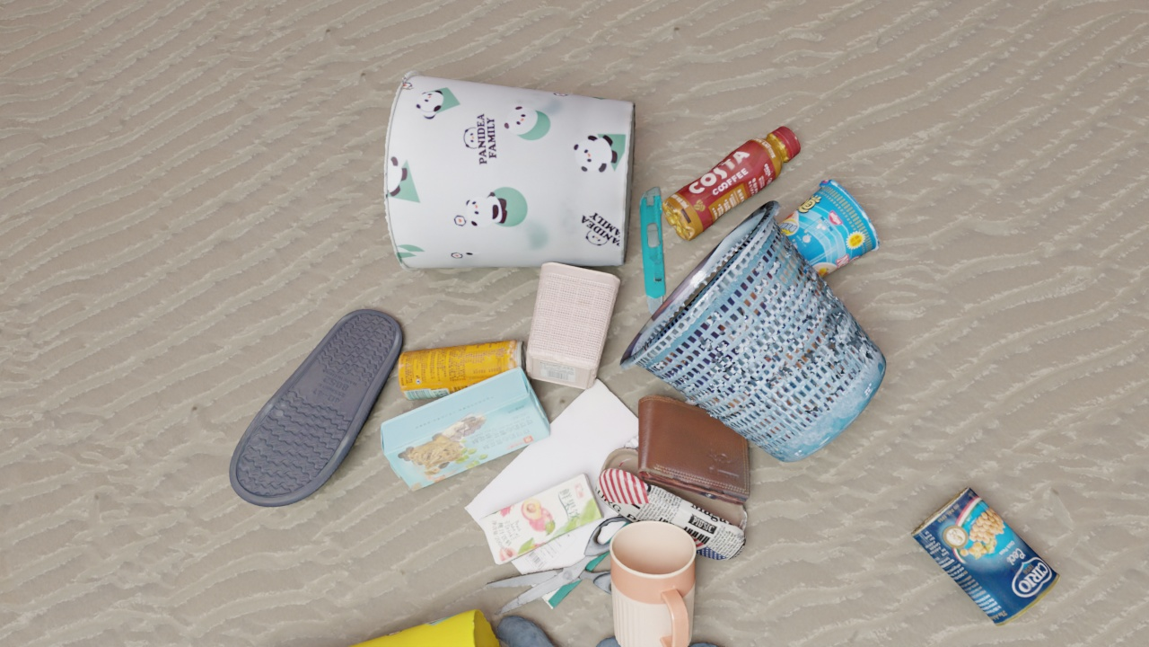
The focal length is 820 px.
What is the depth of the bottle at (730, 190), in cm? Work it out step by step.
Endpoints: (671, 224), (796, 135)
Real size ≈ 18.2 cm
Apparent size = √((796 − 671)² + (224 − 135)²) = 153 px
Depth = focal length × real size / apparent size = 820 × 18.2 / 153 = 97.5 cm
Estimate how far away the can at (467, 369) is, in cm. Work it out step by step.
Endpoints: (398, 377), (522, 364)
Real size ≈ 14.5 cm
Apparent size = √((522 − 398)² + (377 − 364)²) = 125 px
Depth = focal length × real size / apparent size = 820 × 14.5 / 125 = 95.1 cm
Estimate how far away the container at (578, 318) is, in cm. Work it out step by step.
Endpoints: (582, 267), (558, 384)
Real size ≈ 13.3 cm
Apparent size = √((582 − 558)² + (384 − 267)²) = 119 px
Depth = focal length × real size / apparent size = 820 × 13.3 / 119 = 91.6 cm
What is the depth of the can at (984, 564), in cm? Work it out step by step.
Endpoints: (939, 509), (1032, 605)
Real size ≈ 12.8 cm
Apparent size = √((1032 − 939)² + (605 − 509)²) = 134 px
Depth = focal length × real size / apparent size = 820 × 12.8 / 134 = 78.3 cm
